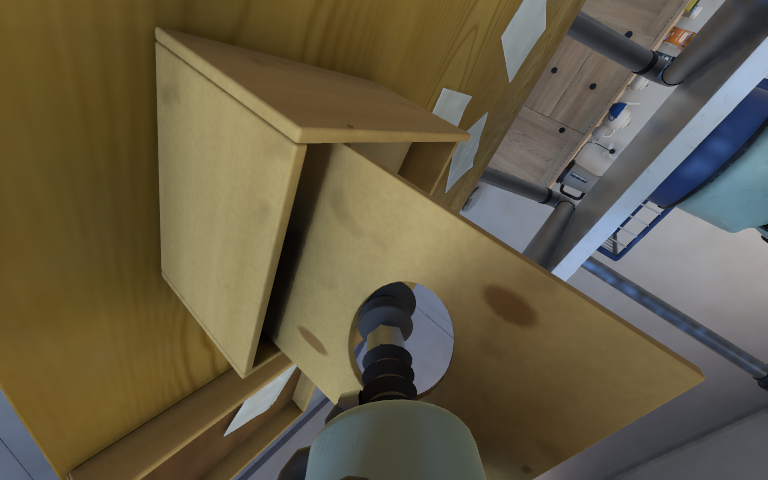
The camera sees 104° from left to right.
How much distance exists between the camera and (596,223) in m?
0.438

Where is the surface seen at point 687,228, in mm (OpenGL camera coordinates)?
(1986, 75, -1977)

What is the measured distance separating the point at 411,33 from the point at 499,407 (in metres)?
0.214

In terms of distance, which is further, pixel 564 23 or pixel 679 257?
pixel 679 257

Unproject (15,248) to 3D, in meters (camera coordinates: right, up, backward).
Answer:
(-0.132, -0.003, -0.108)

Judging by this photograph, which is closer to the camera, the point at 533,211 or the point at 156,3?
the point at 156,3

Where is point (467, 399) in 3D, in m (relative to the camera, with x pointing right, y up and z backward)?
(0.027, -0.051, -0.096)

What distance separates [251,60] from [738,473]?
3.233m

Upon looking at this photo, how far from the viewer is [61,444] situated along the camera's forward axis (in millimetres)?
180

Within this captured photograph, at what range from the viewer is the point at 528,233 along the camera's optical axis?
2556 millimetres

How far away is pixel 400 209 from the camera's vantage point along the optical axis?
0.089m

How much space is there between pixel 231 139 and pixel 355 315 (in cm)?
7.2

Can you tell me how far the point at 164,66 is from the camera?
0.104 meters

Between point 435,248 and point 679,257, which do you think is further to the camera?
point 679,257

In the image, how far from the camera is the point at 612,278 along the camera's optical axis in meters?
0.658

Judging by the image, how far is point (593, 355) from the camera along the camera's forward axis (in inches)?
2.84

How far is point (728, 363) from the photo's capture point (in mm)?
2044

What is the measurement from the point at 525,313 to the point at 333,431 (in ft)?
0.176

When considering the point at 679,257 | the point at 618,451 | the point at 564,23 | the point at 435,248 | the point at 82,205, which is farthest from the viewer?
the point at 618,451

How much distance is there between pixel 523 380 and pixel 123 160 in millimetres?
160

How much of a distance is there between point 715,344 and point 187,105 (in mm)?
898

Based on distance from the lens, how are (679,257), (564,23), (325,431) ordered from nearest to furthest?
(325,431)
(564,23)
(679,257)

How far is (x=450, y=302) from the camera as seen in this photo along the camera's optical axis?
0.089 m
